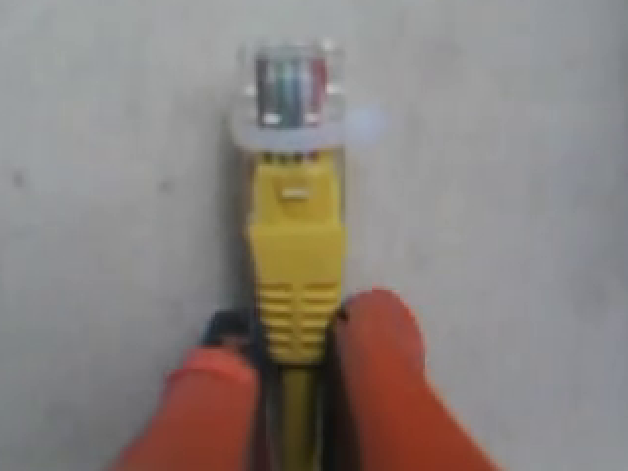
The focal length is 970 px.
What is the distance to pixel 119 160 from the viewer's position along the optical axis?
123mm

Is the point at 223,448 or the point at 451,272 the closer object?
the point at 223,448

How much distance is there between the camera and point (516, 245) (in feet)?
0.439

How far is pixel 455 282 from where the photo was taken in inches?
5.29

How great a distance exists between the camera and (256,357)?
0.106 meters

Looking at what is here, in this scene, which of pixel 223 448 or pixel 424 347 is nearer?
pixel 223 448

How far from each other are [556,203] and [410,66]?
0.028 m

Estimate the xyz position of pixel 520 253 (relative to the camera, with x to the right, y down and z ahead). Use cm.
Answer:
(2.8, 0.2, 13.4)

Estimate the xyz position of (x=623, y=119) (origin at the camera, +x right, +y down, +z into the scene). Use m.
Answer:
(0.041, -0.016, 0.129)

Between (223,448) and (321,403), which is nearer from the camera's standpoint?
(223,448)

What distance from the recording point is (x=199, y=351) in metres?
0.104

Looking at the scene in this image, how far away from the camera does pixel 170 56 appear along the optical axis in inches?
4.68

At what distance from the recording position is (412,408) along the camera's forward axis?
95 mm

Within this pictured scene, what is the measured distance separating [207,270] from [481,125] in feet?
0.134

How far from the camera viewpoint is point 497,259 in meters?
0.134

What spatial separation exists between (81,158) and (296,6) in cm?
3.3

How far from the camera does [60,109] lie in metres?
0.120

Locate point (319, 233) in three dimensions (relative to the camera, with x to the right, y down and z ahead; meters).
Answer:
(0.001, 0.000, 0.111)

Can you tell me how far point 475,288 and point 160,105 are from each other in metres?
0.050

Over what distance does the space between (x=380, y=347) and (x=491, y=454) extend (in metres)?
0.046

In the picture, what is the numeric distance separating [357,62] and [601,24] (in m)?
0.032
